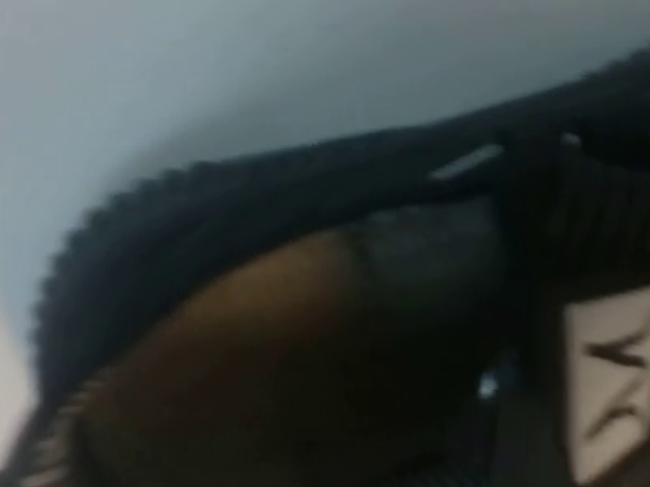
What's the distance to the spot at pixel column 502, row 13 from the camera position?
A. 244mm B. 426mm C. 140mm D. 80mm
A.
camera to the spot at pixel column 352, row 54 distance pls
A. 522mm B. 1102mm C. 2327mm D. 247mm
D.
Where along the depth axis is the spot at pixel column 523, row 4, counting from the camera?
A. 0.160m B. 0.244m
B.
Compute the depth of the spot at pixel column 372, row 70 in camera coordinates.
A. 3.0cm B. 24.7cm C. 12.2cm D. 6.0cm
B.
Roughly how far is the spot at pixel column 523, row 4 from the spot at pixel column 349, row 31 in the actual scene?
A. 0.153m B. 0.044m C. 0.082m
B.
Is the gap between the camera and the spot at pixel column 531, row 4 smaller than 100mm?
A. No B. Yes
A.
